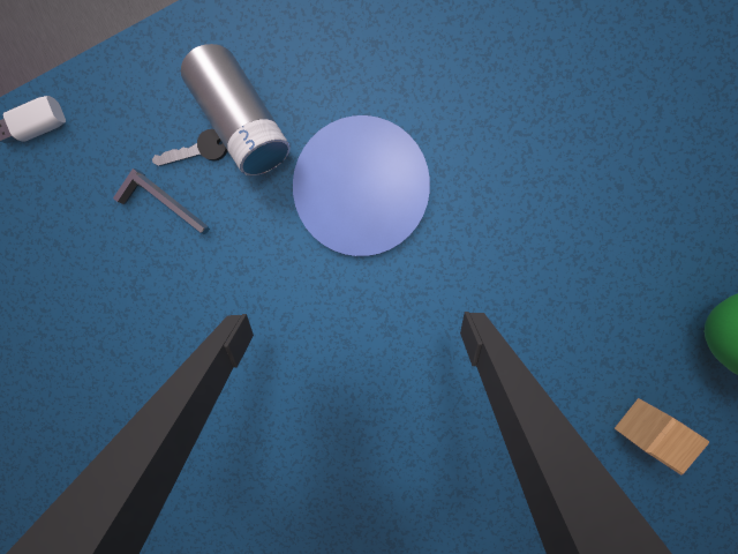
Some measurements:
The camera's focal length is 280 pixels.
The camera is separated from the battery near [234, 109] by 0.15 m.
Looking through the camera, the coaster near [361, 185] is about 0.18 m away.
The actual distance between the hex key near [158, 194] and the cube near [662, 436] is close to 0.34 m.
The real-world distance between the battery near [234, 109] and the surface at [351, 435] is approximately 0.21 m.
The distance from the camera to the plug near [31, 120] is 0.18 m.
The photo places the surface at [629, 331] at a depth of 0.18 m.
